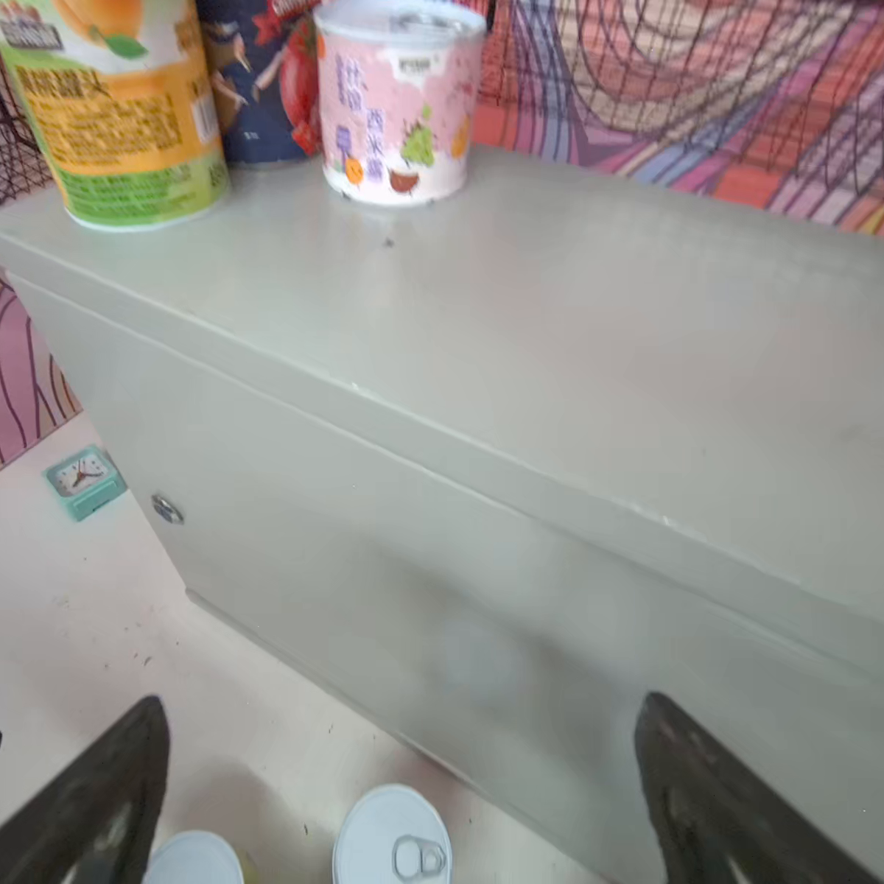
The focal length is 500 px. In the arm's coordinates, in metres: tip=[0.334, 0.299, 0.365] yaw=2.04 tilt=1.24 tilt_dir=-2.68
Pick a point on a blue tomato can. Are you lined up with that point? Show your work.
Blue tomato can: at (258, 34)
Where the gripper would land if it went straight down: (388, 725)
Offset right in the image: about -0.058 m
Offset up in the image: about 0.246 m
Image right, in the arm's axes = (cos(yaw), sin(yaw)) = (cos(2.04), sin(2.04)) = (-0.452, 0.892)
Image up, in the arm's axes = (-sin(yaw), cos(yaw)) = (-0.892, -0.452)
Move = offset right * image right + offset up * image up = -0.058 * (-0.452, 0.892) + 0.246 * (-0.892, -0.452) = (-0.193, -0.163) m
Target = tip + move = (0.334, 0.299) + (-0.193, -0.163) = (0.141, 0.136) m
Distance to move = sqrt((-0.193)^2 + (-0.163)^2) = 0.253 m
Lined up (within 0.02 m)? 0.253 >= 0.02, so no
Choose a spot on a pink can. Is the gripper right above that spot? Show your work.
Pink can: at (401, 50)
Where the gripper would land if it went straight down: (388, 725)
Offset right in the image: about 0.005 m
Offset up in the image: about 0.211 m
Image right, in the arm's axes = (cos(yaw), sin(yaw)) = (cos(2.04), sin(2.04)) = (-0.452, 0.892)
Image up, in the arm's axes = (-sin(yaw), cos(yaw)) = (-0.892, -0.452)
Move = offset right * image right + offset up * image up = 0.005 * (-0.452, 0.892) + 0.211 * (-0.892, -0.452) = (-0.190, -0.091) m
Target = tip + move = (0.334, 0.299) + (-0.190, -0.091) = (0.144, 0.208) m
Distance to move = sqrt((-0.190)^2 + (-0.091)^2) = 0.211 m
Lined up (within 0.02 m)? 0.211 >= 0.02, so no
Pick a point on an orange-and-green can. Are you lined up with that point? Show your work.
Orange-and-green can: at (106, 62)
Where the gripper would land if it went straight down: (388, 725)
Offset right in the image: about -0.100 m
Offset up in the image: about 0.182 m
Image right, in the arm's axes = (cos(yaw), sin(yaw)) = (cos(2.04), sin(2.04)) = (-0.452, 0.892)
Image up, in the arm's axes = (-sin(yaw), cos(yaw)) = (-0.892, -0.452)
Move = offset right * image right + offset up * image up = -0.100 * (-0.452, 0.892) + 0.182 * (-0.892, -0.452) = (-0.117, -0.171) m
Target = tip + move = (0.334, 0.299) + (-0.117, -0.171) = (0.217, 0.128) m
Distance to move = sqrt((-0.117)^2 + (-0.171)^2) = 0.207 m
Lined up (within 0.02 m)? 0.207 >= 0.02, so no
